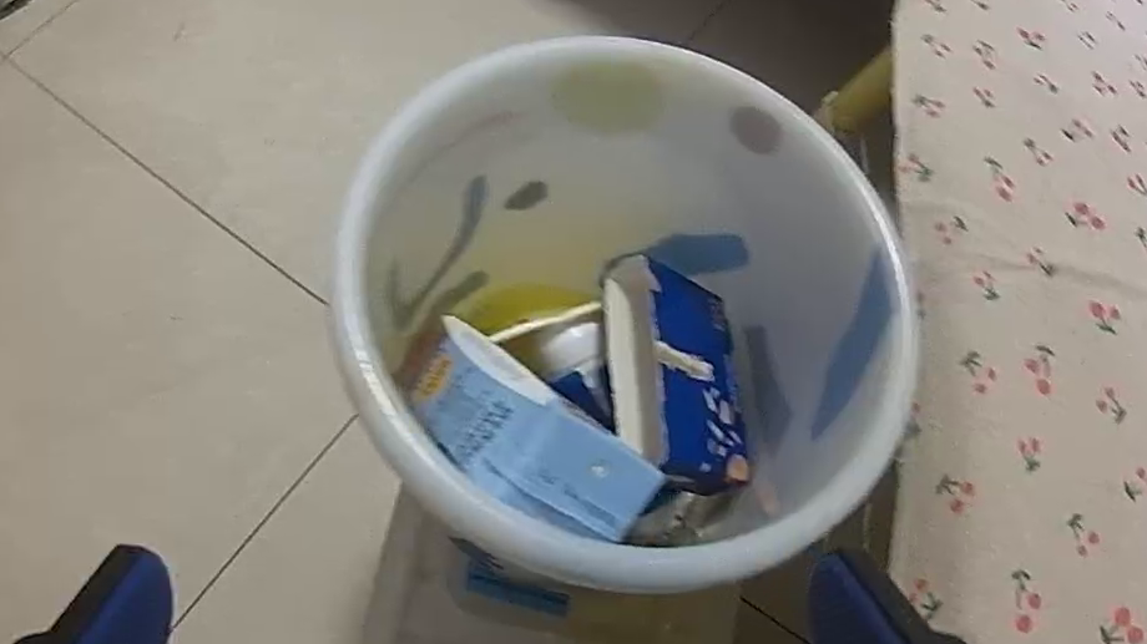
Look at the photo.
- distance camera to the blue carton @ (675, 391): 289 mm
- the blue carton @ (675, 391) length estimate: 97 mm
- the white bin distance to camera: 307 mm
